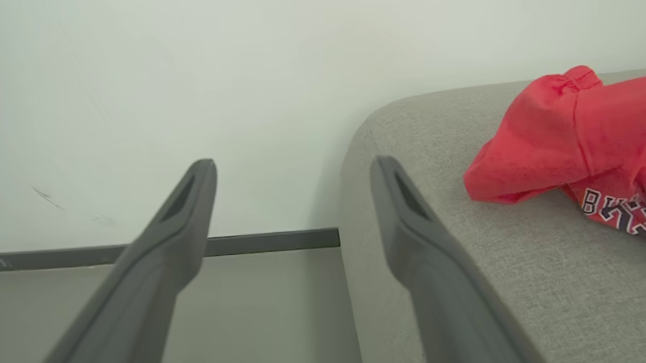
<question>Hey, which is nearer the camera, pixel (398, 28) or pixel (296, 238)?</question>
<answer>Pixel (398, 28).</answer>
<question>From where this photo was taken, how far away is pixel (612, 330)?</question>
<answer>~22.6 centimetres.</answer>
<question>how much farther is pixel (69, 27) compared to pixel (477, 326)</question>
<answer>~39.5 centimetres.</answer>
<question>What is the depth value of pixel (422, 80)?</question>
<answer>~54.6 centimetres.</answer>
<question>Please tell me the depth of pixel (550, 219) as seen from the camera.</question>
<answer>~28.6 centimetres.</answer>
